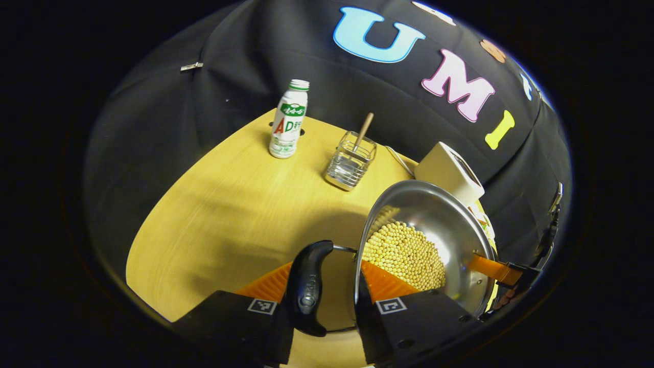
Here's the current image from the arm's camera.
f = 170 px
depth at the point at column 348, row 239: 27 centimetres
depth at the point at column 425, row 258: 19 centimetres
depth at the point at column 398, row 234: 20 centimetres
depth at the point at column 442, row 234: 22 centimetres
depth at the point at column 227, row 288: 14 centimetres
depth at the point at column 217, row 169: 27 centimetres
